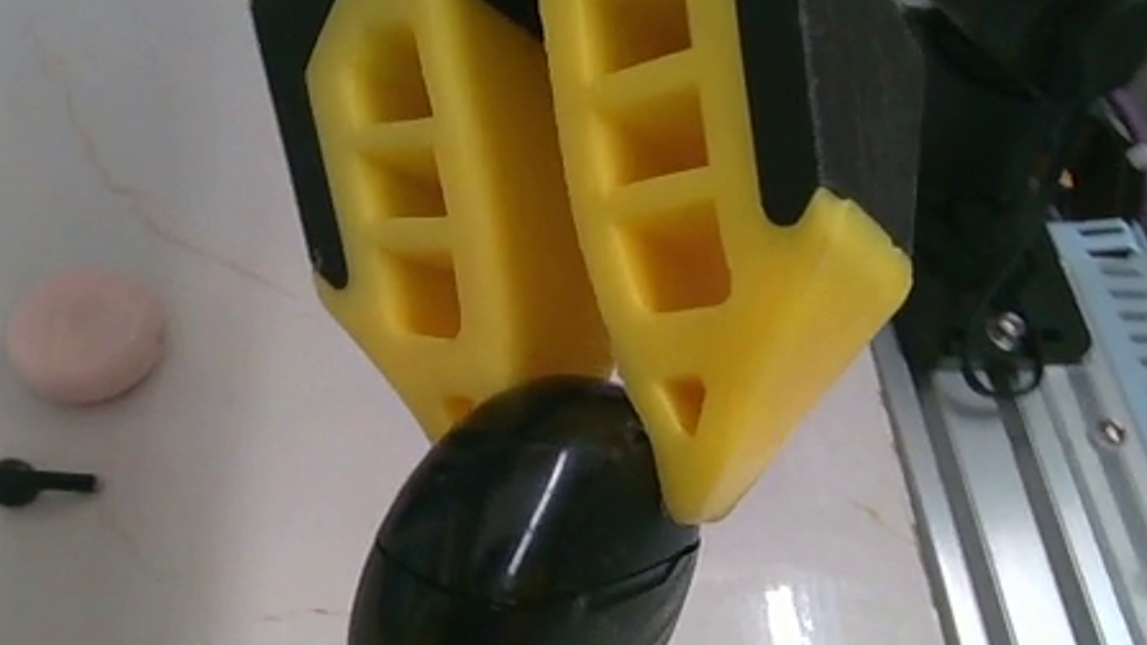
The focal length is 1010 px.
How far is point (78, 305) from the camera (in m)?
0.333
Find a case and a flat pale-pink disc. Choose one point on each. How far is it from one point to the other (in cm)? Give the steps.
Case: at (518, 597), depth ≈ 9.3 cm
Flat pale-pink disc: at (85, 336), depth ≈ 32.8 cm
Difference in the image plane ≈ 14.6 cm
Depth difference = 32.8 - 9.3 = 23.5 cm
Straight-line distance = sqrt(difference in the image plane^2 + depth difference^2) = sqrt(14.6^2 + 23.5^2) = 27.7 cm
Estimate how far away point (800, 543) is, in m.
0.329
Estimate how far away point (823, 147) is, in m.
0.089
